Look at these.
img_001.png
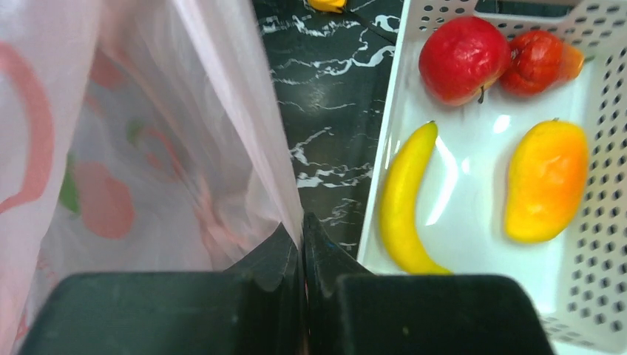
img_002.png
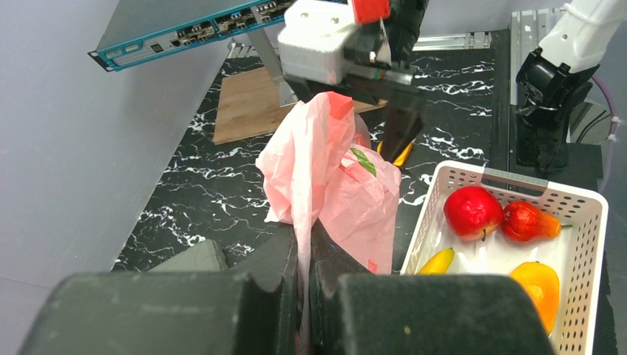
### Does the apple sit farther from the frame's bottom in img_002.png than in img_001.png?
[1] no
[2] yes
1

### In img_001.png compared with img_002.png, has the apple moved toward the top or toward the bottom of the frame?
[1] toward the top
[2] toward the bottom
1

